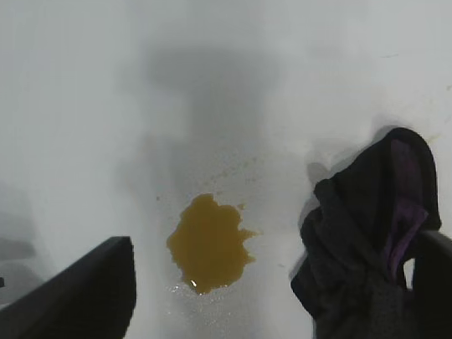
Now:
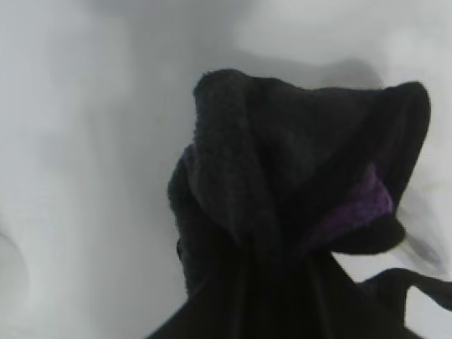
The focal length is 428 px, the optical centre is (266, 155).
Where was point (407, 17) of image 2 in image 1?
[284, 116]
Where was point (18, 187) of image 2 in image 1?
[67, 257]
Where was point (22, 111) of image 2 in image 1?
[67, 206]
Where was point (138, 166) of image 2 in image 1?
[141, 230]
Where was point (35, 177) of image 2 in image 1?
[78, 249]
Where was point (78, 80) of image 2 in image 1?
[101, 181]
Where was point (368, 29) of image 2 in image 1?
[265, 126]
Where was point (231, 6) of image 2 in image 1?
[186, 122]
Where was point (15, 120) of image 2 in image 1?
[63, 212]
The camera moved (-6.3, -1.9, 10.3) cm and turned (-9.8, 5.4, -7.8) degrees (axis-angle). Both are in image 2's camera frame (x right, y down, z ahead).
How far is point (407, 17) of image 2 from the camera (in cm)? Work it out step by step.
Match in image 1: (284, 116)
Lens distortion: small
Without the rotation = (284, 116) rotated by (9.8, -5.4, 7.8) degrees = (254, 41)
Shift in x = 254 − 407 = -153 px
Pixels from centre = 254 − 266 = -12 px
Depth = (focal length × move right − pixels from centre × move ahead) ÷ shift = (428 × (-6.3) − (-12) × 10.3) ÷ (-153) = (-2696.4 − (-123.6)) ÷ (-153) = -2572.8 ÷ (-153) = 16.8 cm
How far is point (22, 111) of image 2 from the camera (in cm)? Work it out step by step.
Match in image 1: (67, 206)
Lens distortion: small
Without the rotation = (67, 206) rotated by (9.8, -5.4, 7.8) degrees = (15, 102)
Shift in y = 102 − 111 = -9 px, too small to triangulate
Estimated depth ≈ 22.8 cm
